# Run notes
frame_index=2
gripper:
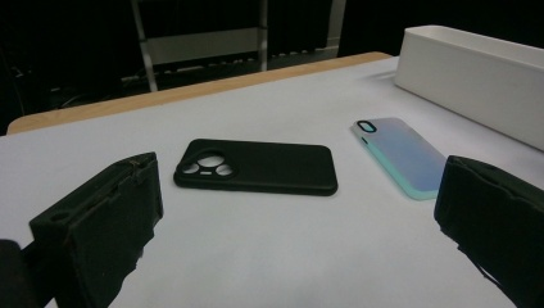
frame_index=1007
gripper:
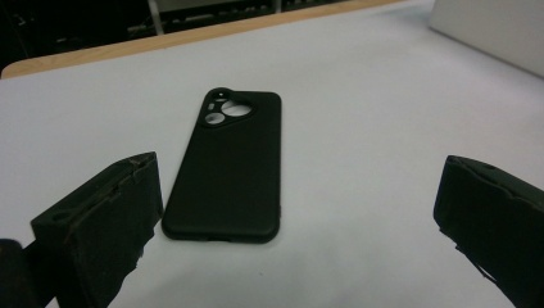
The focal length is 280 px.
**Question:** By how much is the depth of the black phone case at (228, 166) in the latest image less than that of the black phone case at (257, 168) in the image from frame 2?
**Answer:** 7.5 centimeters

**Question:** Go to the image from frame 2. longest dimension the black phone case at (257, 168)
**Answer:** ~16.1 centimeters

